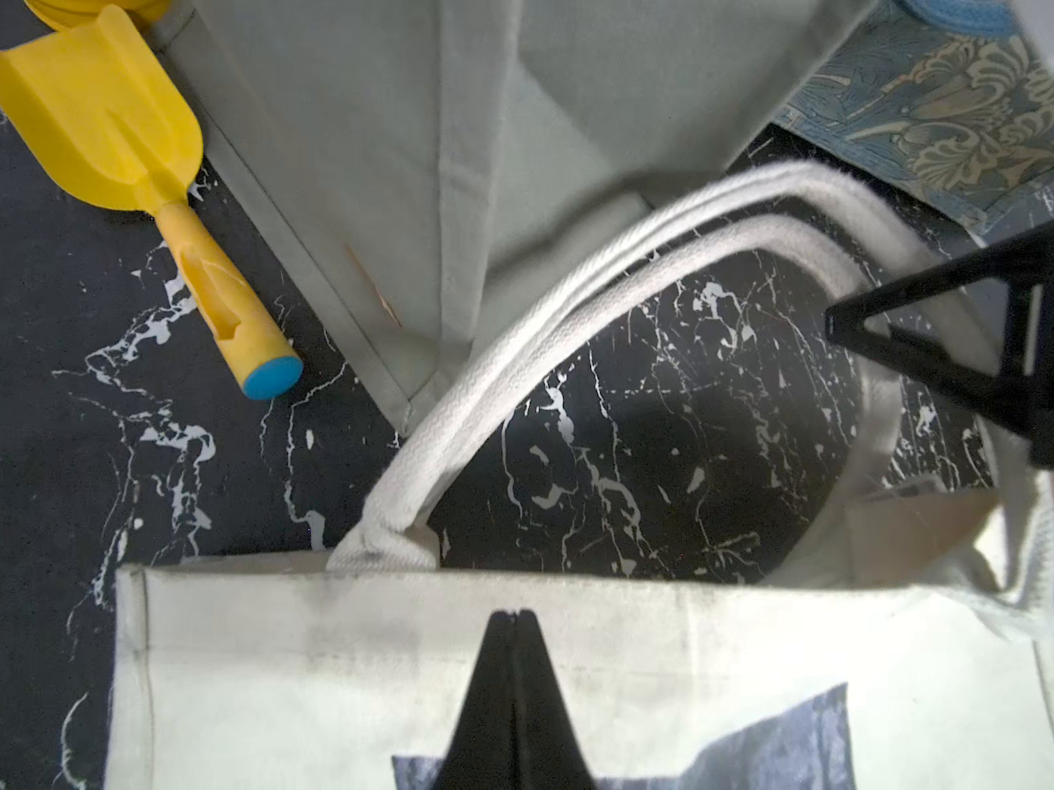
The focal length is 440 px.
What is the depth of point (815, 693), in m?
0.152
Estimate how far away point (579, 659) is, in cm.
13.6
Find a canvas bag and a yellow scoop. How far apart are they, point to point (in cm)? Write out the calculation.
Canvas bag: at (294, 665), depth ≈ 14.2 cm
Yellow scoop: at (88, 97), depth ≈ 20.2 cm
Gap in the image plane ≈ 24.3 cm
Depth gap = 20.2 - 14.2 = 6.0 cm
Straight-line distance = sqrt(gap in the image plane^2 + depth gap^2) = sqrt(24.3^2 + 6.0^2) = 25.0 cm
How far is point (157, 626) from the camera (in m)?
0.150
